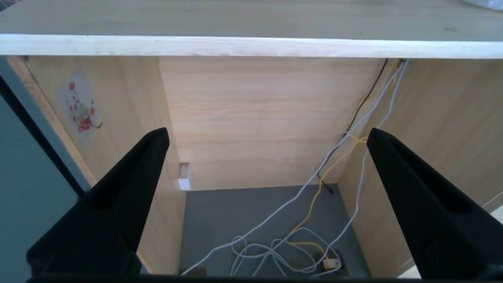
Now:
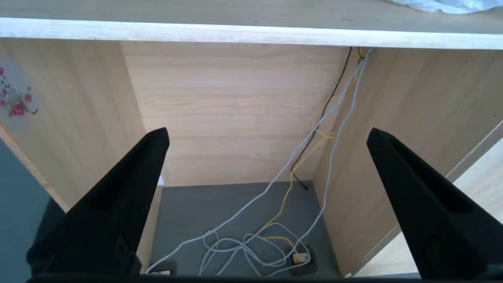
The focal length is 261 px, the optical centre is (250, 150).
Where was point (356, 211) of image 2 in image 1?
[392, 217]
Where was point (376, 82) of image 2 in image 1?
[418, 85]
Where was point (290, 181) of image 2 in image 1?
[318, 185]
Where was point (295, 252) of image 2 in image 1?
[326, 258]
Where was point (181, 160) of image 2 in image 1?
[208, 165]
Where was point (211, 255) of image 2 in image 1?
[240, 261]
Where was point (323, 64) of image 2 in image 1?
[360, 67]
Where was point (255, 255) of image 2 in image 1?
[285, 261]
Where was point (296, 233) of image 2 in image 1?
[325, 239]
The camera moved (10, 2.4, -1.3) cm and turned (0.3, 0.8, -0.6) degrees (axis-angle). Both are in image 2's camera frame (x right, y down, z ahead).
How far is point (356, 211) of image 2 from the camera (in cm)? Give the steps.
Same point in image 1: (392, 217)
Lens distortion: small
With the camera's turn undone = (392, 217) rotated by (-0.3, -0.8, 0.6) degrees = (387, 219)
Disparity in x = 387 − 356 = 31 px
Pixels from centre = 387 − 250 = 137 px
Depth = (focal length × move right − pixels from centre × move ahead) ÷ disparity = (261 × 10 − 137 × (-1.3)) ÷ 31 = (2610 − (-178.1)) ÷ 31 = 2788.1 ÷ 31 = 89.9 cm
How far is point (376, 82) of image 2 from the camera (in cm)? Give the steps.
Same point in image 1: (418, 85)
Lens distortion: small
With the camera's turn undone = (418, 85) rotated by (-0.3, -0.8, 0.6) degrees = (413, 89)
Disparity in x = 413 − 376 = 37 px
Pixels from centre = 413 − 250 = 163 px
Depth = (focal length × move right − pixels from centre × move ahead) ÷ disparity = (261 × 10 − 163 × (-1.3)) ÷ 37 = (2610 − (-211.9)) ÷ 37 = 2821.9 ÷ 37 = 76.3 cm
